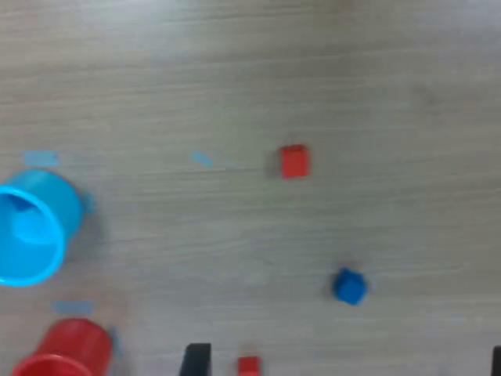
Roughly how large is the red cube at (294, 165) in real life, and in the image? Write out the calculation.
Real span: about 3.2 cm
Edge pixels: (293, 145), (296, 177)
Apparent span = sqrt((296 - 293)^2 + (177 - 145)^2) = 32 px
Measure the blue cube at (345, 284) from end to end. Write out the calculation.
Real span: about 3.6 cm
Edge pixels: (334, 280), (365, 293)
Apparent span = sqrt((365 - 334)^2 + (293 - 280)^2) = 34 px
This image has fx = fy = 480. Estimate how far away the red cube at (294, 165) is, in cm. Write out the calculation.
Depth = focal length * real span / apparent span = 480 * 3.2 / 32 = 48.0 cm
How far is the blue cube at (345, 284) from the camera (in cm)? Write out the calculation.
Depth = focal length * real span / apparent span = 480 * 3.6 / 34 = 50.8 cm
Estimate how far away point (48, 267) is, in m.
0.439
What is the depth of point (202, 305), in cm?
54.3
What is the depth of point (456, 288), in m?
0.535
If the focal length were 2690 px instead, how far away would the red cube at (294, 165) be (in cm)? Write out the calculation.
Depth = focal length * real span / apparent span = 2690 * 3.2 / 32 = 269.0 cm
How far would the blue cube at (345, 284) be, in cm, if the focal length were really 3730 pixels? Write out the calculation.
Depth = focal length * real span / apparent span = 3730 * 3.6 / 34 = 394.9 cm
